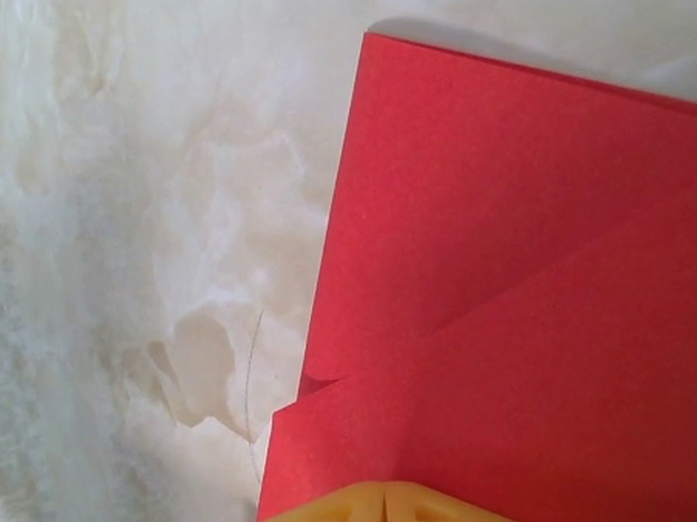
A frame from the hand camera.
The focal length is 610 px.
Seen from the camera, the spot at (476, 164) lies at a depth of 73 mm.
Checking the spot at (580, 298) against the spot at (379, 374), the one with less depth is the spot at (580, 298).
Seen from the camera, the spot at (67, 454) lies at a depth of 217 mm.
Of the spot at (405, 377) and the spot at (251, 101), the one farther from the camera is the spot at (251, 101).
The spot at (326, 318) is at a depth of 98 mm.
